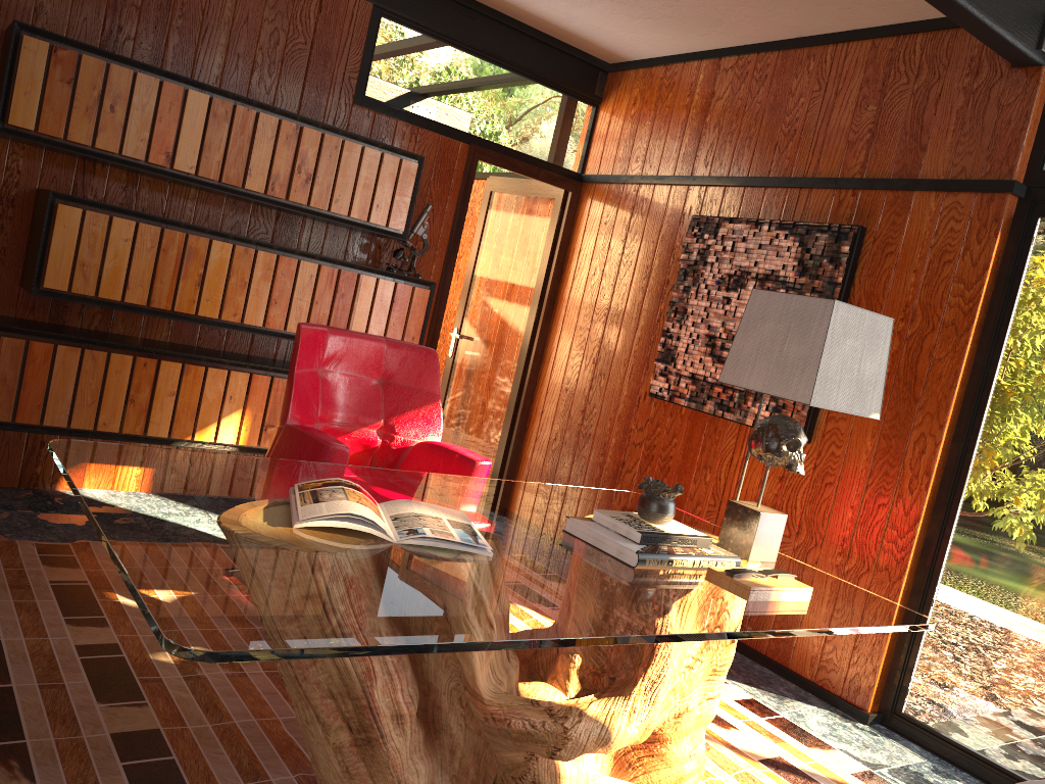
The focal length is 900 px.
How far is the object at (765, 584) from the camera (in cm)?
217.7
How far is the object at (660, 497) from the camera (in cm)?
235.0
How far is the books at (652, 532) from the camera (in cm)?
233.9
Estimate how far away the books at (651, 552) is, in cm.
232.6
